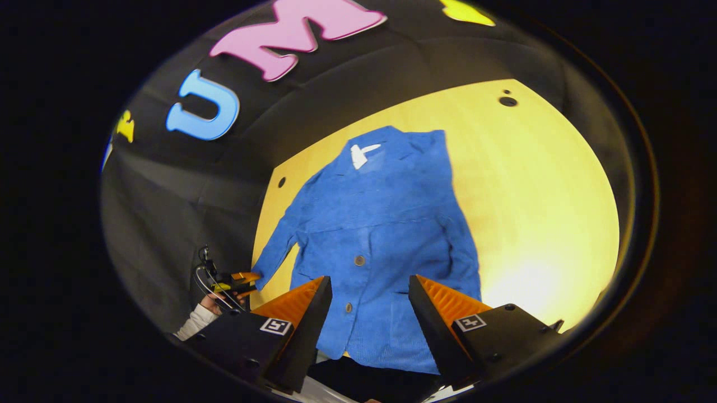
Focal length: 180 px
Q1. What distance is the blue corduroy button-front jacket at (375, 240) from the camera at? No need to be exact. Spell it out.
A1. three hundred forty-five millimetres

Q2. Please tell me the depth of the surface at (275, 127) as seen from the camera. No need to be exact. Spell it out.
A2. five hundred thirty-nine millimetres

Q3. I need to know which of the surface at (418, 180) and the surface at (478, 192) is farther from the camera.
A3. the surface at (418, 180)

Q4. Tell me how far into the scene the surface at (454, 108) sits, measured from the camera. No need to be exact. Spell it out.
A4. three hundred fifty-eight millimetres

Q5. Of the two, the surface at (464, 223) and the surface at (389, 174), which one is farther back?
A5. the surface at (389, 174)

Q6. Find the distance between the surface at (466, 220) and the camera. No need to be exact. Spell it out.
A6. two hundred fifty-five millimetres

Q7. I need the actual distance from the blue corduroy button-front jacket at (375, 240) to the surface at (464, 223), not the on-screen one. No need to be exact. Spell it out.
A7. one hundred seventy-two millimetres

